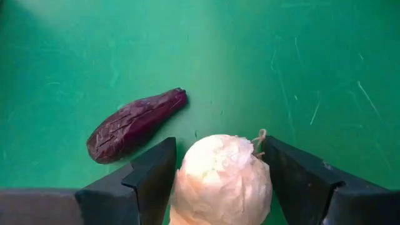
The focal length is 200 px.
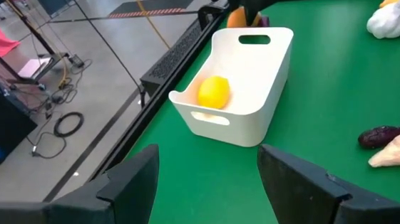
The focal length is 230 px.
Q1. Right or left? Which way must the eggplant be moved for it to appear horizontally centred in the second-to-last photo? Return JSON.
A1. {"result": "right"}

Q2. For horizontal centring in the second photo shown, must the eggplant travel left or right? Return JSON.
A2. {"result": "left"}

